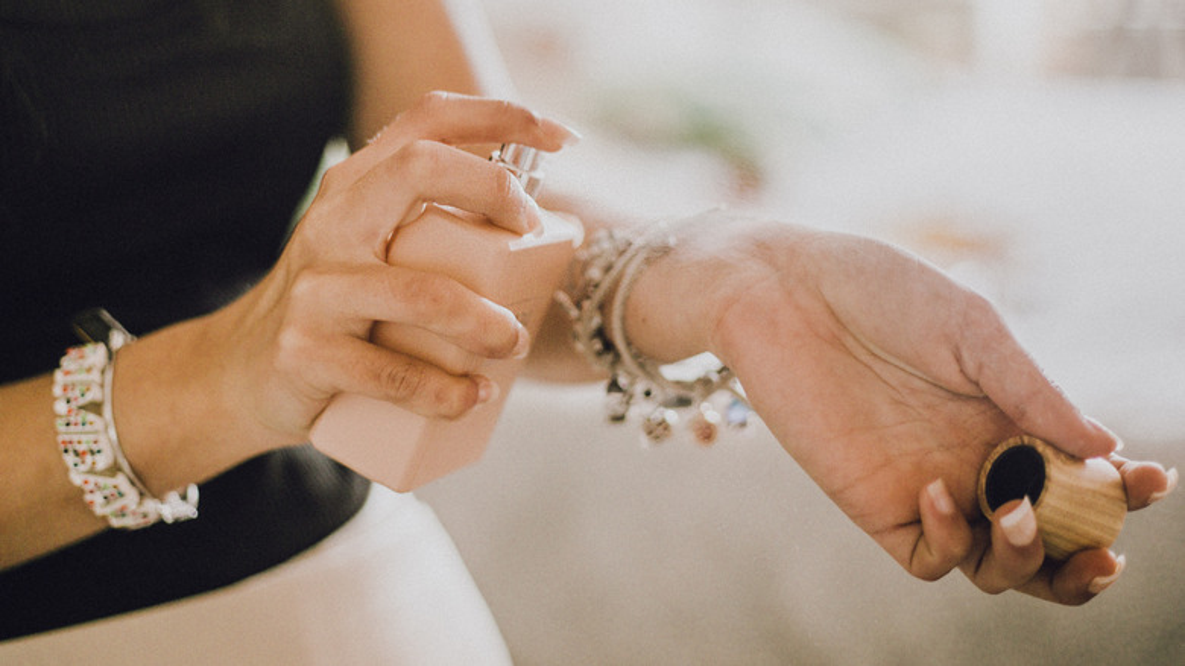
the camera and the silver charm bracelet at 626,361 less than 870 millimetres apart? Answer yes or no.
yes

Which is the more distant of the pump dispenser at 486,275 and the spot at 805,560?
the spot at 805,560

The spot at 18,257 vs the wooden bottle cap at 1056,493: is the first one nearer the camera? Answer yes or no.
no

